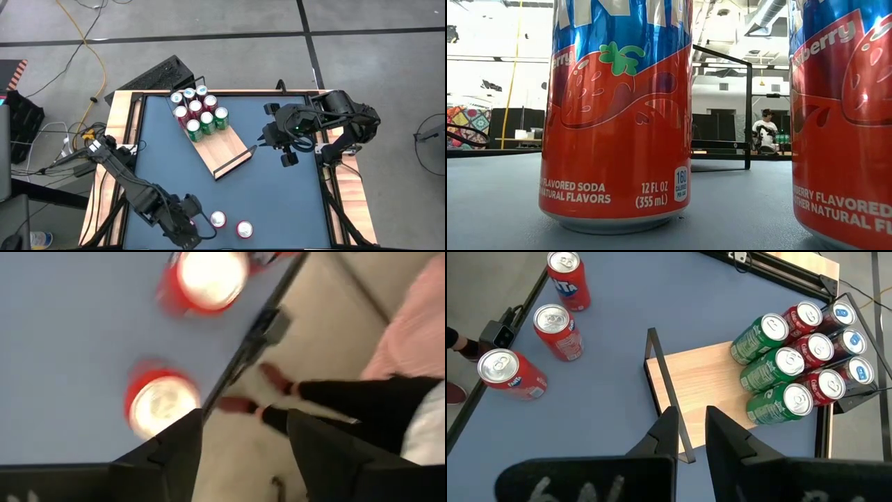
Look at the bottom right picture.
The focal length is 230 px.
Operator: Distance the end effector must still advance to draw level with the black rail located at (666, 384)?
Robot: Roughly 7.9 in.
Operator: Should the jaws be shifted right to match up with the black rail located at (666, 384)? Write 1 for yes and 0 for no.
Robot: 0
